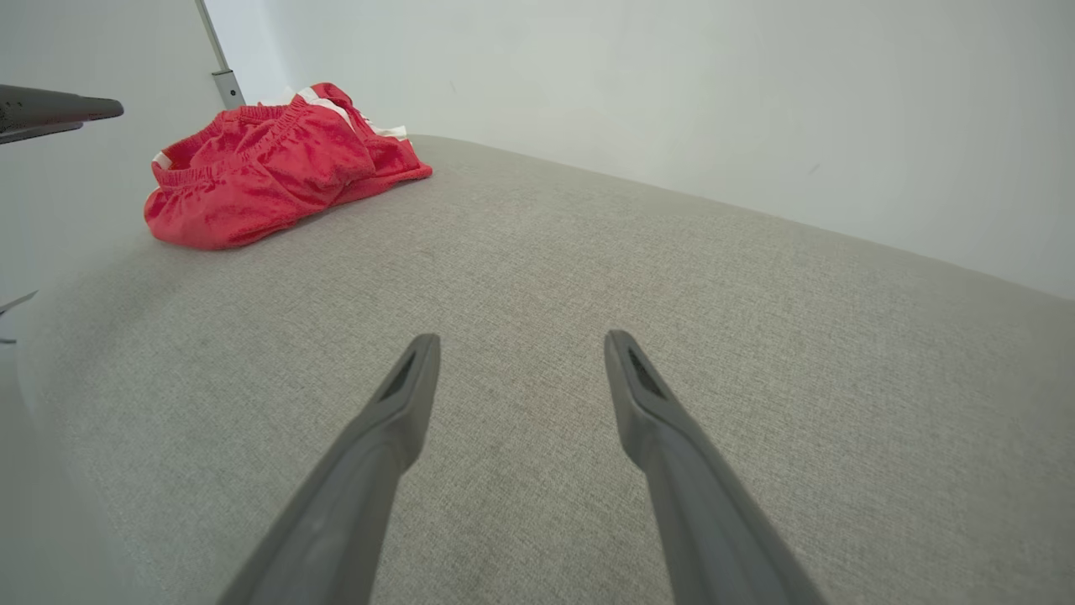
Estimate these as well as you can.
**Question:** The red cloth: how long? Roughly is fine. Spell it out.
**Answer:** Nine inches

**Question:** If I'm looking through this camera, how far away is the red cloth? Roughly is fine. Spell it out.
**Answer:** Thirteen inches

